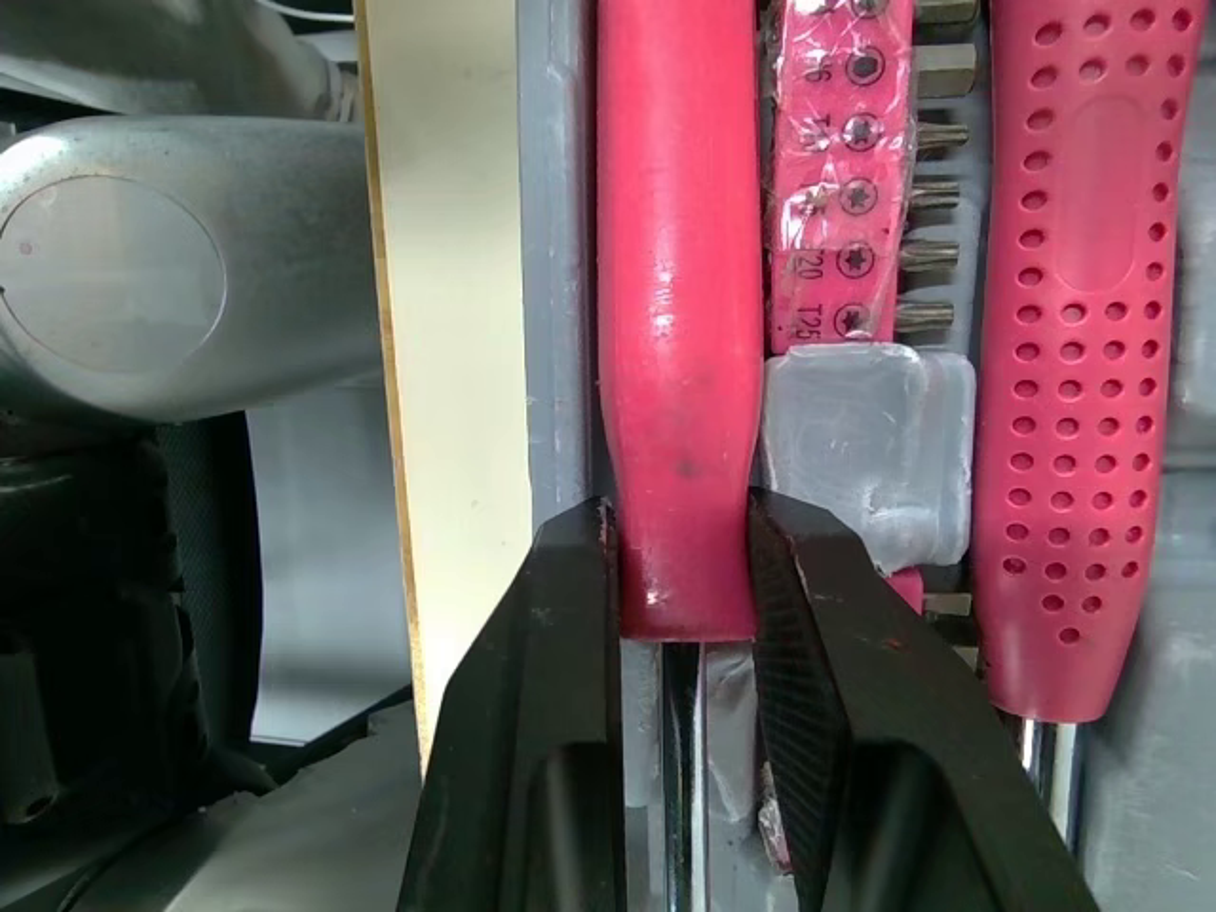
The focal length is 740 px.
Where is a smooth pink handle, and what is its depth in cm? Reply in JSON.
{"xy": [675, 284], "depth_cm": 8.9}
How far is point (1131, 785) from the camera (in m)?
0.104
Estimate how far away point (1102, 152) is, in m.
0.089
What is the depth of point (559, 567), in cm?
7.8
